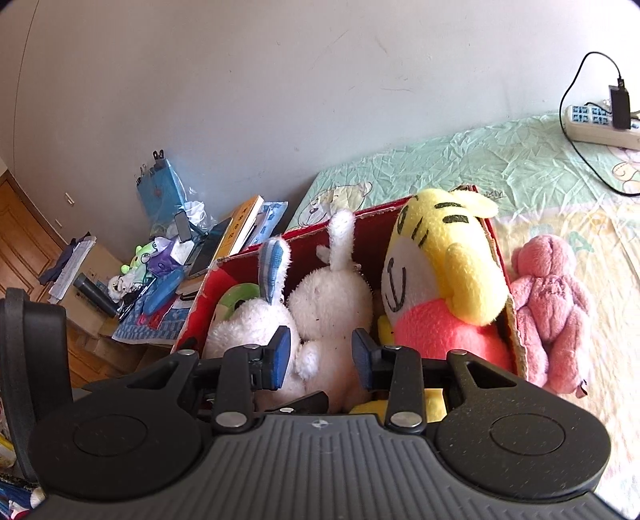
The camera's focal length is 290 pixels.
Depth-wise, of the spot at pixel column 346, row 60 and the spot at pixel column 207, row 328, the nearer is the spot at pixel column 207, row 328.
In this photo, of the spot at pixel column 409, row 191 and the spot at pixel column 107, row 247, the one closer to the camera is the spot at pixel column 409, row 191.
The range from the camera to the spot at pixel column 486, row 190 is 38.1 cm.
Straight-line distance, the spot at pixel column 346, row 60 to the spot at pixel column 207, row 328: 53.1 cm.
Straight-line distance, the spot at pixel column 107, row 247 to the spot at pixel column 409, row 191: 171.2 cm.
